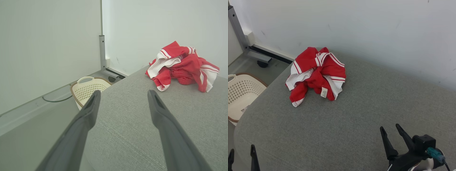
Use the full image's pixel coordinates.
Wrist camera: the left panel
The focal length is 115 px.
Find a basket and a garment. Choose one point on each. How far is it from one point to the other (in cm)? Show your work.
Basket: pixel (89, 89), depth ≈ 80.5 cm
Garment: pixel (182, 68), depth ≈ 35.5 cm
Offset in the image plane ≈ 42.8 cm
Depth offset = 80.5 - 35.5 = 45.0 cm
Distance = √(offset in the image plane² + depth offset²) = √(42.8² + 45.0²) = 62.1 cm
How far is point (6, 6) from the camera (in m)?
0.433
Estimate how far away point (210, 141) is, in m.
0.222
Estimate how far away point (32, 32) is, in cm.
54.2
